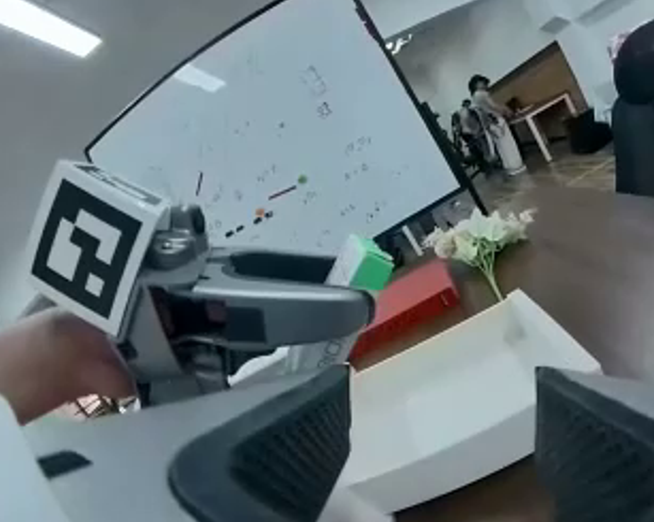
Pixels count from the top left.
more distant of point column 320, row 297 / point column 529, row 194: Point column 529, row 194.
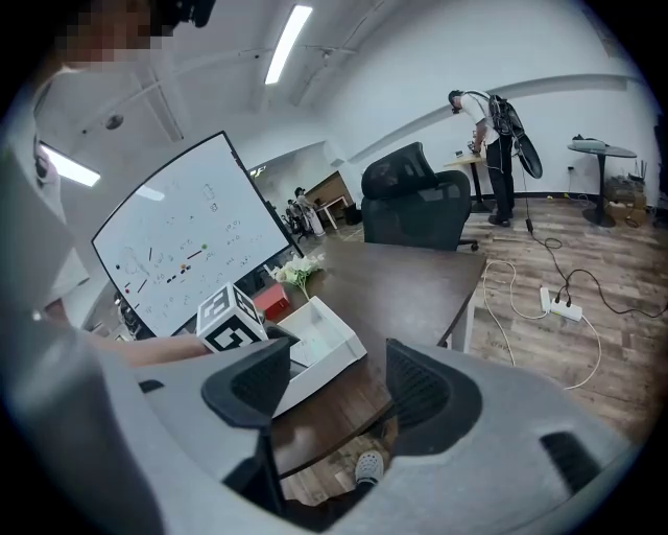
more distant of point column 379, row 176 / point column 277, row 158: Point column 277, row 158.
